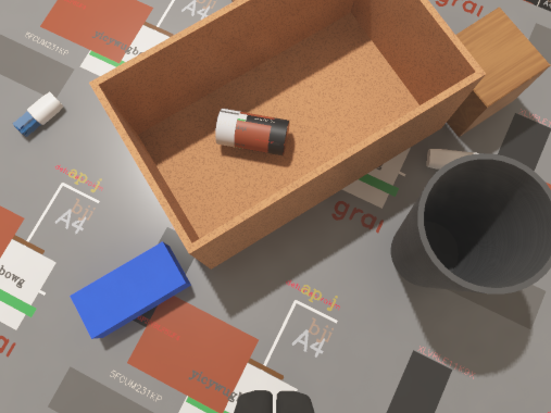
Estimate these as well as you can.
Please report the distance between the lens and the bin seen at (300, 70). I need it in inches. It's roughly 15in from the lens.
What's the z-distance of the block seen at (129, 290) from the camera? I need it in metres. Somewhere near 0.32m.
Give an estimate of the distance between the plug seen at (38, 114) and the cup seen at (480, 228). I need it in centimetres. That's roughly 33cm.
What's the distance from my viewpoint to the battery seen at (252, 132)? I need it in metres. Estimated at 0.34m.
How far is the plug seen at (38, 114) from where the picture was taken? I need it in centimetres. 36cm from the camera.
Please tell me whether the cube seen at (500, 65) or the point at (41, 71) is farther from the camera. The point at (41, 71), it's more distant.
